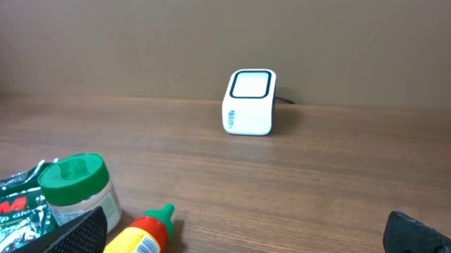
- Picture the camera frozen in place: which way must the packet move to reach the horizontal centre of the image?
- right
- Determine if the ribbed green nozzle sits right or left of the green ribbed cap at (x=75, y=177) in the picture.
- right
- Would moving the gripper ahead by 11 cm leave its fingertips short of the ribbed green nozzle?
- yes
